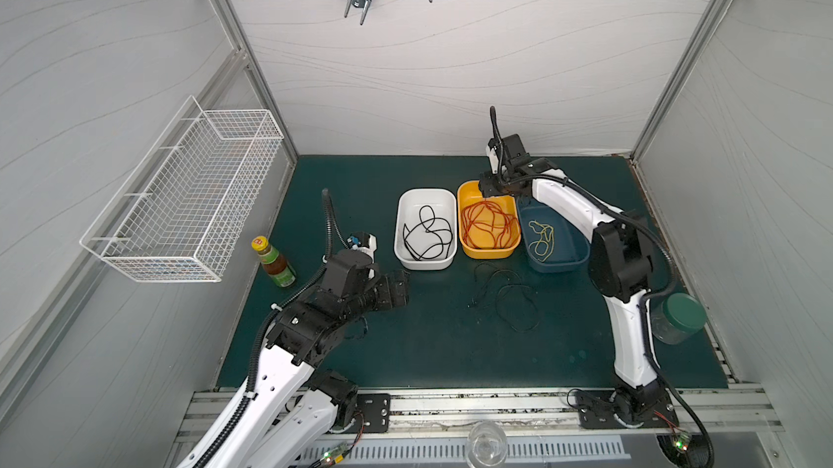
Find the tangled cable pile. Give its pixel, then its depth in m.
(503, 288), 0.919 m
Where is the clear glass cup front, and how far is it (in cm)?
(486, 446), 64.8 cm
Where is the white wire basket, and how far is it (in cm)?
(174, 209), 68.6 cm
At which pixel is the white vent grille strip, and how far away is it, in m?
(437, 450), 0.711 m
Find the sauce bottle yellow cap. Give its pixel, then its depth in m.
(277, 267), 0.853 m
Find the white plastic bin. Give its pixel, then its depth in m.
(426, 232), 1.020 m
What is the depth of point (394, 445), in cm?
71.5
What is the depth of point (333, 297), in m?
0.539
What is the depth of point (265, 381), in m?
0.455
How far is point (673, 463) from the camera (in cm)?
69.9
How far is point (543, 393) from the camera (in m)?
0.784
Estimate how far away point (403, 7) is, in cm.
87.2
